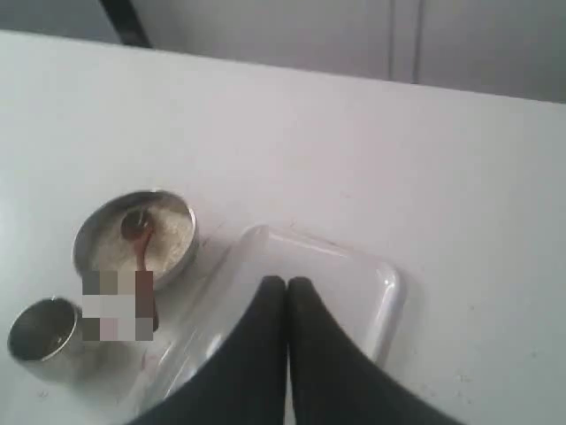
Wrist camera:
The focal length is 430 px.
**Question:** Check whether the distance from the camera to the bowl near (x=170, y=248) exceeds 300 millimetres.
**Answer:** Yes

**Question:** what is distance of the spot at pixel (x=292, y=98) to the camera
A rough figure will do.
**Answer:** The depth is 693 millimetres.

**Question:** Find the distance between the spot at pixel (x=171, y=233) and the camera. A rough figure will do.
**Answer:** Its depth is about 501 millimetres.

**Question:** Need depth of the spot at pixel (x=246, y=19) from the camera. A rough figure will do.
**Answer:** It's 1057 millimetres away.

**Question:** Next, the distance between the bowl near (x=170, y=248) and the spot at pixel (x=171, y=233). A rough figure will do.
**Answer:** My estimate is 20 millimetres.

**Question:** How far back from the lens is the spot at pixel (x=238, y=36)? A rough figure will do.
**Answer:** Approximately 1107 millimetres.

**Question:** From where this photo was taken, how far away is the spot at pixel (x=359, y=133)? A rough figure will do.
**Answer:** Its depth is about 624 millimetres.

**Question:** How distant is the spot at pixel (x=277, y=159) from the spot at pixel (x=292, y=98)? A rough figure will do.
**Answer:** Estimated: 133 millimetres.

